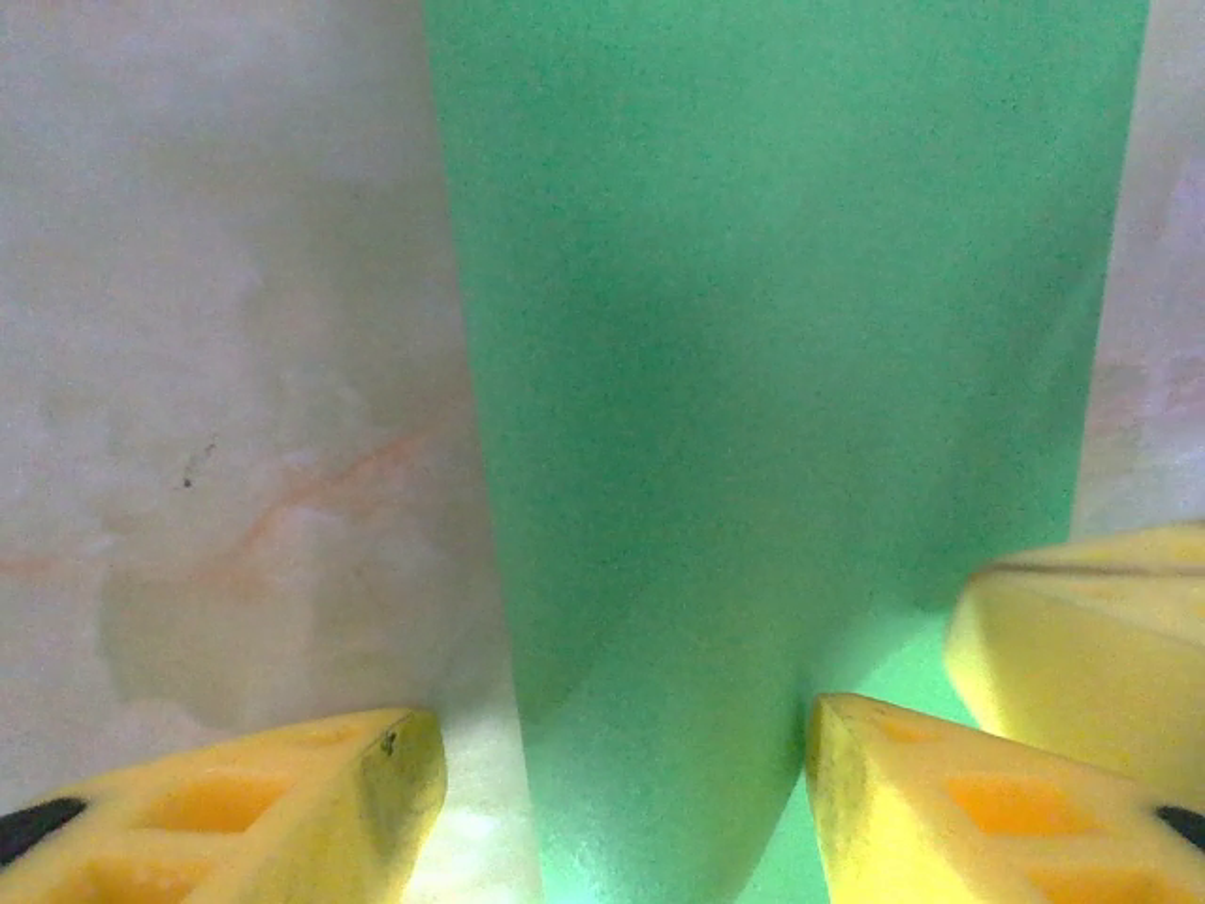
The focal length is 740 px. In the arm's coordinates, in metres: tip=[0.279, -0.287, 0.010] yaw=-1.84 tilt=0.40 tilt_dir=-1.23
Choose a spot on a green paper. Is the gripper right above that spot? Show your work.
Green paper: pixel (784, 245)
Where the gripper would land: (611, 682)
Error right in the picture: about 0.019 m
Error up in the picture: about 0.054 m
Picture right, in the arm's axes = (cos(yaw), sin(yaw)) = (cos(-1.84), sin(-1.84)) = (-0.266, -0.964)
Picture up, in the arm's axes = (-sin(yaw), cos(yaw)) = (0.964, -0.266)
Move = error right * picture right + error up * picture up = 0.019 * (-0.266, -0.964) + 0.054 * (0.964, -0.266) = (0.047, -0.033) m
Goal = tip + move = (0.279, -0.287) + (0.047, -0.033) = (0.326, -0.320) m
Length of the move = sqrt(0.047^2 + (-0.033)^2) = 0.057 m
Lined up (within 0.02 m)? 0.057 >= 0.02, so no
